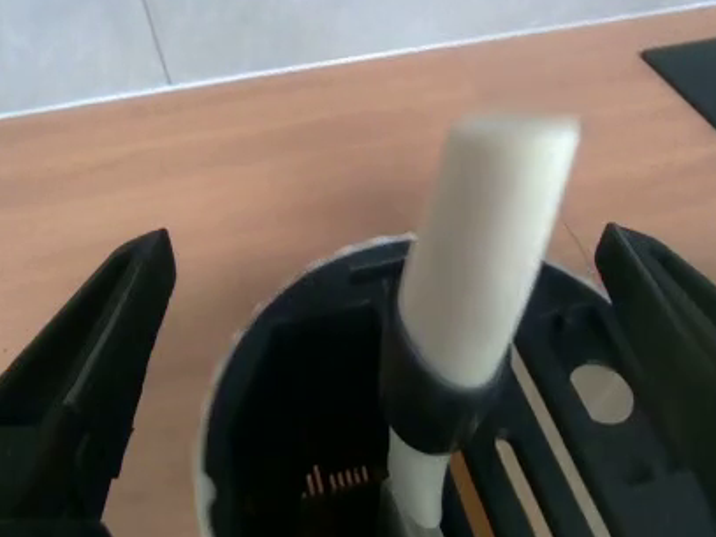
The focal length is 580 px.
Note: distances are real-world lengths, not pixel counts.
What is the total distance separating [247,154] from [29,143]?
0.222 metres

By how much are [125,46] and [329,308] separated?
52.2 centimetres

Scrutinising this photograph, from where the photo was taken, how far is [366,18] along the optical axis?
632 mm

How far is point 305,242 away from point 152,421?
188 millimetres

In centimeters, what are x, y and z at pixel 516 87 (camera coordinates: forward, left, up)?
(64.0, -17.9, 20.5)

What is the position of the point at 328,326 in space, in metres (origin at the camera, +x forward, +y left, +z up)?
(0.191, 0.010, -0.019)

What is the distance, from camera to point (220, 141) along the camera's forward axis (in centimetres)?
56.5

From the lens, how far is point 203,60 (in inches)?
24.44

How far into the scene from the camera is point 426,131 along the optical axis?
58.4 cm

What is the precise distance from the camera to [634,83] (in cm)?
63.0

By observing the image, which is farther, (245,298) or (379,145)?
(379,145)

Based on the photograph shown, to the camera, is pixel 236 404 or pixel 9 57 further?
pixel 9 57

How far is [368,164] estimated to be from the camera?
1.790 feet

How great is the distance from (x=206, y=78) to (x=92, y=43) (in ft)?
0.397

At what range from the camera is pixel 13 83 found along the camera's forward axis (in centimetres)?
58.3

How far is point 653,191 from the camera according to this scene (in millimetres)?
511
